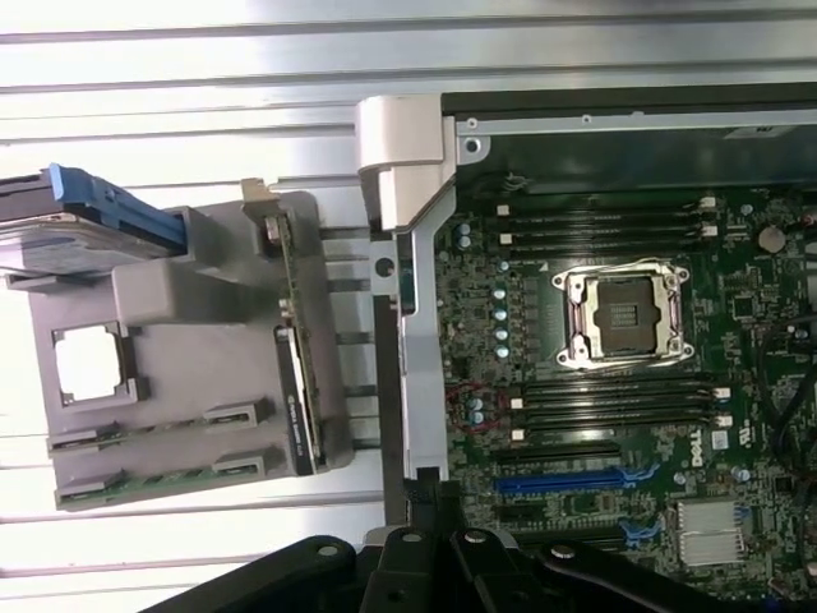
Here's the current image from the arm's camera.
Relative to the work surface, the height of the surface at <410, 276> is 15.0 centimeters.
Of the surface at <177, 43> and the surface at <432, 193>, the surface at <177, 43> is lower.
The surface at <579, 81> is 0.0 centimeters above the work surface.
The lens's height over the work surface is 37.7 centimeters.
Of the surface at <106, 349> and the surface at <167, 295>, the surface at <106, 349> is lower.
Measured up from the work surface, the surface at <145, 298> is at 14.3 centimeters.
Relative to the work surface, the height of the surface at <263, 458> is 2.2 centimeters.
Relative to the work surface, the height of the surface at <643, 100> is 16.5 centimeters.
